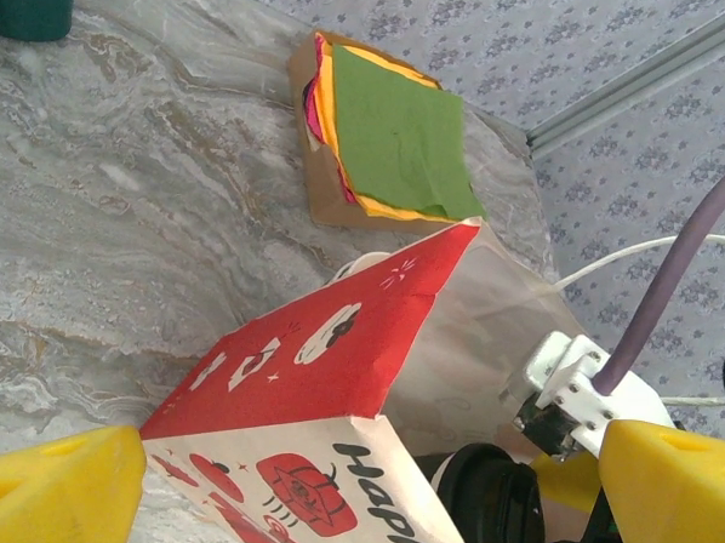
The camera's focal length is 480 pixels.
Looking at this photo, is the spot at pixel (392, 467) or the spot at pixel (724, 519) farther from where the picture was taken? spot at pixel (392, 467)
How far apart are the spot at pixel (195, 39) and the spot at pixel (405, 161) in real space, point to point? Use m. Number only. 0.251
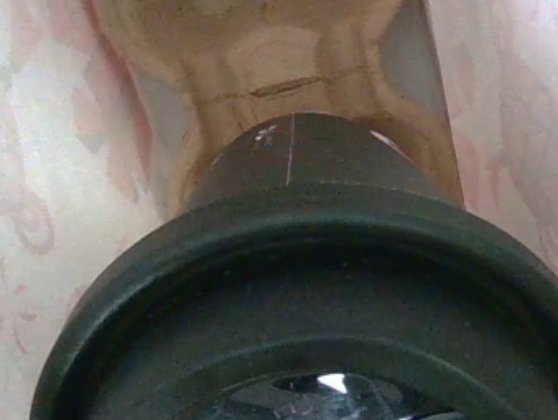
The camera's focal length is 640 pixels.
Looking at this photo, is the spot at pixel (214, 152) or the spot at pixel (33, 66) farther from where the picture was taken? spot at pixel (214, 152)
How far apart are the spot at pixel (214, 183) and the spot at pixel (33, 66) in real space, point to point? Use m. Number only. 0.088
